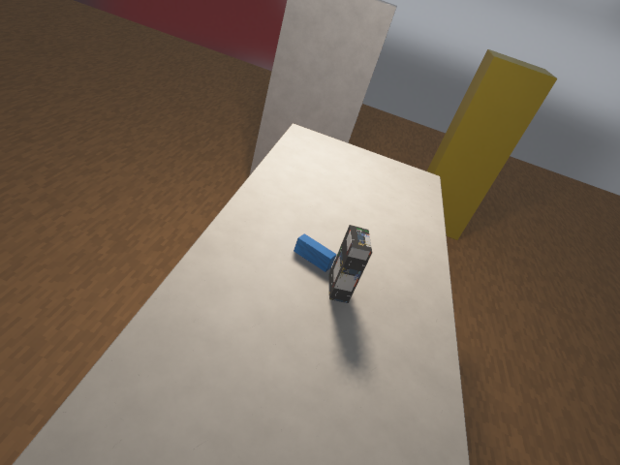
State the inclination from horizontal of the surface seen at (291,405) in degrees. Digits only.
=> 0
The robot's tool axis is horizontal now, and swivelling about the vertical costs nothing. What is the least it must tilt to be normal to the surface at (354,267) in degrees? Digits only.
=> 0
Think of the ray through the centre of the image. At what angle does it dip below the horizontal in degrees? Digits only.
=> 35
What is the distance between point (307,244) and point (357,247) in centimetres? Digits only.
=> 15.5
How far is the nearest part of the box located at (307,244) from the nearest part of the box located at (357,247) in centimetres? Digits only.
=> 0.9
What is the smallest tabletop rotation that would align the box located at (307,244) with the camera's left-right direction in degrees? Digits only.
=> 34
